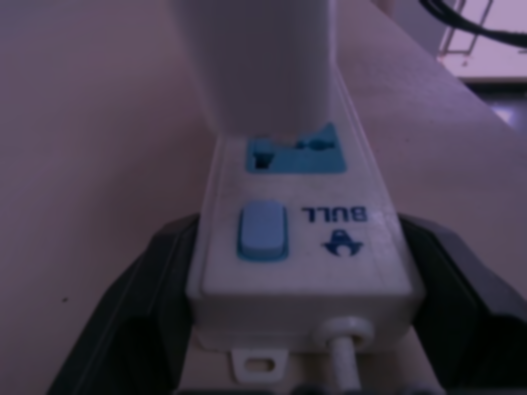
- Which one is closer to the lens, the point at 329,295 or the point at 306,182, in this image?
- The point at 329,295.
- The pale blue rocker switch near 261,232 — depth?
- 8.1 centimeters.
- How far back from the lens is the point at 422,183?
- 14.7 centimeters.
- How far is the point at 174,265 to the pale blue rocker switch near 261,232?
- 2.3 centimeters.
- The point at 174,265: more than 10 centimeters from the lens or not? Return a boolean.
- False
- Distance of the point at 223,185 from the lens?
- 10.0 centimeters.
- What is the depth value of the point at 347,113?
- 13.2 centimeters.
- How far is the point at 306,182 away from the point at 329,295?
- 3.7 centimeters.
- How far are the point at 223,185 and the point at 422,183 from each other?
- 9.6 centimeters.
